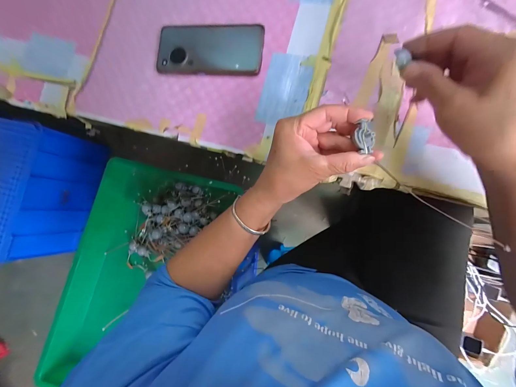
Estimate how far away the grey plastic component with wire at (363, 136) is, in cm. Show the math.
Opposite edges: (363, 119), (363, 154)
Actual span parallel to the image plane: about 3.7 cm
Apparent span = 154 - 119 = 35 px
Focal length: about 230 px
Distance from the camera = focal length * actual span / apparent span = 230 * 3.7 / 35 = 24.3 cm
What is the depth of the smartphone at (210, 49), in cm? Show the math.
Opposite edges: (158, 49), (263, 49)
Actual span parallel to the image plane: about 16.3 cm
Apparent span = 263 - 158 = 105 px
Distance from the camera = focal length * actual span / apparent span = 230 * 16.3 / 105 = 35.7 cm
